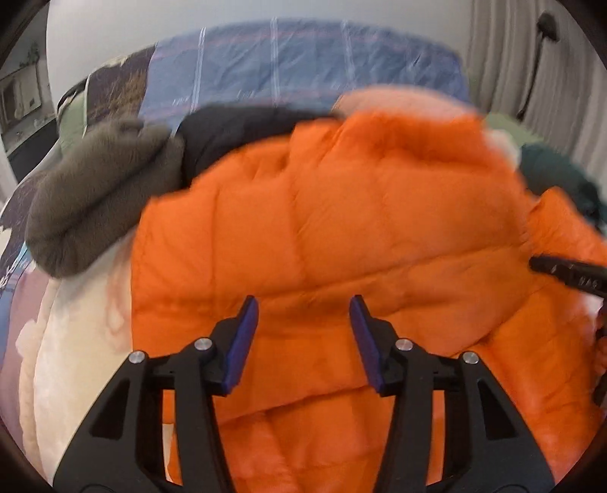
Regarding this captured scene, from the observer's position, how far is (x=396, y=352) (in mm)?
72

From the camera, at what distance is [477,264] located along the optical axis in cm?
13.2

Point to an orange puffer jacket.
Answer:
[342, 228]

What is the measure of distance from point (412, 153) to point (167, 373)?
24.7 cm

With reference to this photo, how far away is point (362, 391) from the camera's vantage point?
0.353ft

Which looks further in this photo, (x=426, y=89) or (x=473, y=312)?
(x=426, y=89)

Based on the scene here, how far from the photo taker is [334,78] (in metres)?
0.78

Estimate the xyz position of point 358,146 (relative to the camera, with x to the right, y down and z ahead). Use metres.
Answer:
(0.052, -0.089, 0.205)

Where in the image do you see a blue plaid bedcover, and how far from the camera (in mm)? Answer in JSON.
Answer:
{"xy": [304, 65], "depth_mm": 754}

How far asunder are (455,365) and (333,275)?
0.09 m

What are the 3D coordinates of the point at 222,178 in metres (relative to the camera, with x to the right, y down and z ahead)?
(-0.073, -0.056, 0.197)

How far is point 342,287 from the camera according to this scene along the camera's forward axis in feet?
0.45

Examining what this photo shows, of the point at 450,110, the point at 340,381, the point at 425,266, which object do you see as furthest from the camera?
the point at 450,110

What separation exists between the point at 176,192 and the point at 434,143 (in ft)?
1.02

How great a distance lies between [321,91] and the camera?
78.8 centimetres

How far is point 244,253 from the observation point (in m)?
0.15

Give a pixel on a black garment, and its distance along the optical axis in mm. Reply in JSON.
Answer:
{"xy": [235, 133], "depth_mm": 233}

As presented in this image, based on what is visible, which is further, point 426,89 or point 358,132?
point 426,89

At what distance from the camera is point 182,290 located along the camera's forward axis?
5.27 inches

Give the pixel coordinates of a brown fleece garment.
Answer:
[95, 197]

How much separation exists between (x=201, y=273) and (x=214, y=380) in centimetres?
9.0
